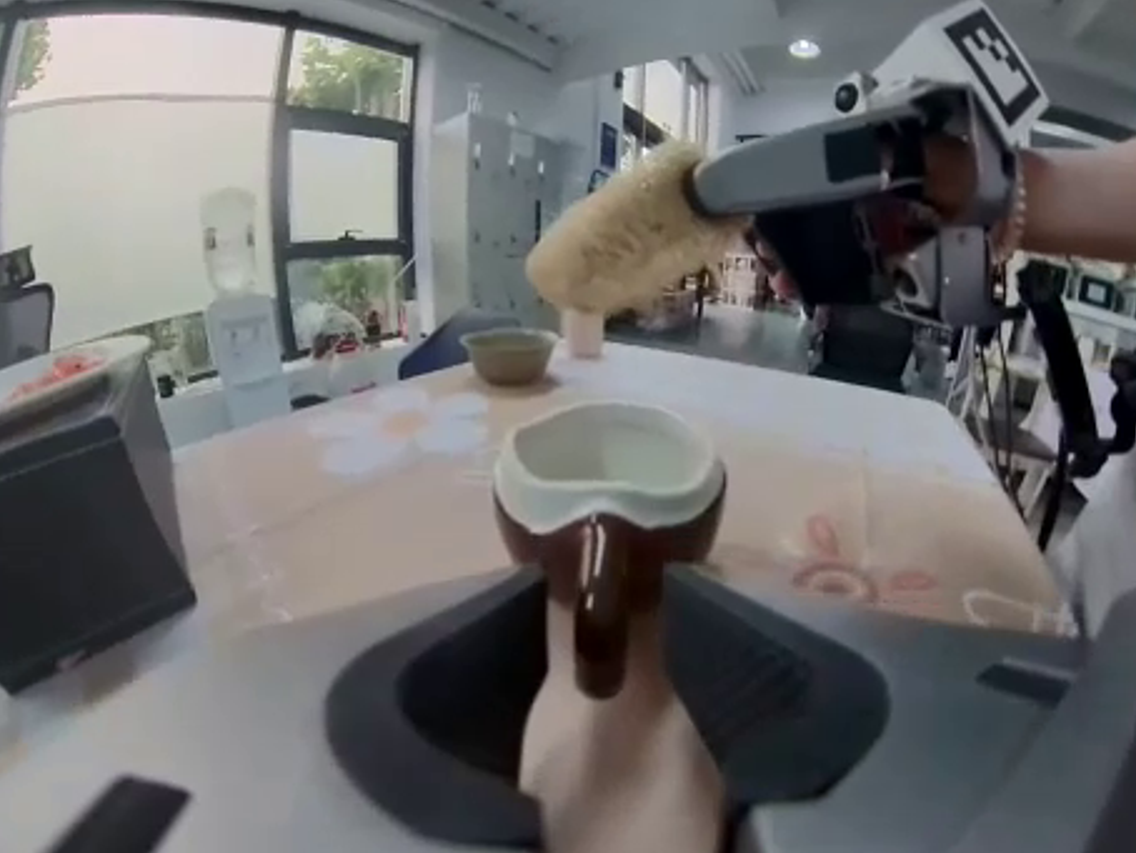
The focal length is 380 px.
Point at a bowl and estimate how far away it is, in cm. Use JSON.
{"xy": [509, 358], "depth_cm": 40.5}
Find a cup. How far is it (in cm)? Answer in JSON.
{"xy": [609, 491], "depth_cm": 11.0}
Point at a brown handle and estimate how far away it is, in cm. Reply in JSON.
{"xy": [599, 606], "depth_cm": 9.1}
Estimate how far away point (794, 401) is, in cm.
39.4
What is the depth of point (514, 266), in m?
2.419
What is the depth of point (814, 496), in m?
0.226
